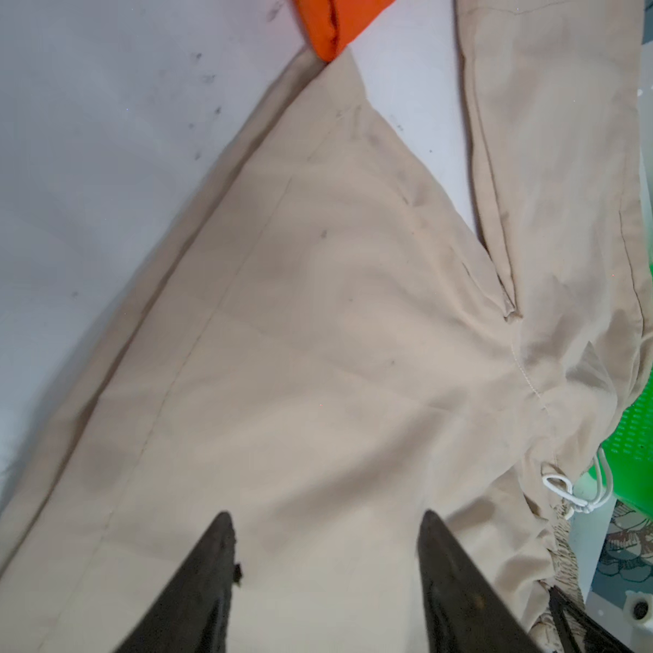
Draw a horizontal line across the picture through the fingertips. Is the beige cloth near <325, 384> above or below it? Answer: In the picture, the beige cloth near <325, 384> is above the fingertips.
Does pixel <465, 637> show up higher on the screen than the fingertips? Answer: No.
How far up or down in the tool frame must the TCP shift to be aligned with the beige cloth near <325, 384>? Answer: Move 3 cm down.
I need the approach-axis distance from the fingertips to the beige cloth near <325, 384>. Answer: 10 cm ahead.
